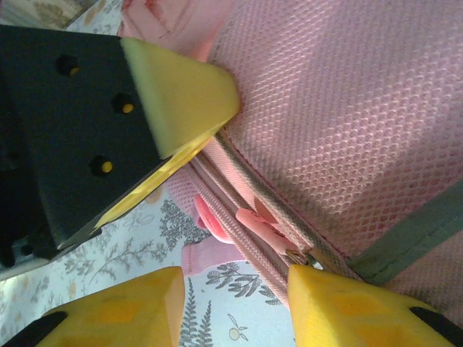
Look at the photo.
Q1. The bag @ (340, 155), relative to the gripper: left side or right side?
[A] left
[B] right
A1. B

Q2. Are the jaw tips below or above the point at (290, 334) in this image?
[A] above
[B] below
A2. A

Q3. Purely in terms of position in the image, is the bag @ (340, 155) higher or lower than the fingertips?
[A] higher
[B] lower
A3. A

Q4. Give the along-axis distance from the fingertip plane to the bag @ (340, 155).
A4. 5 mm

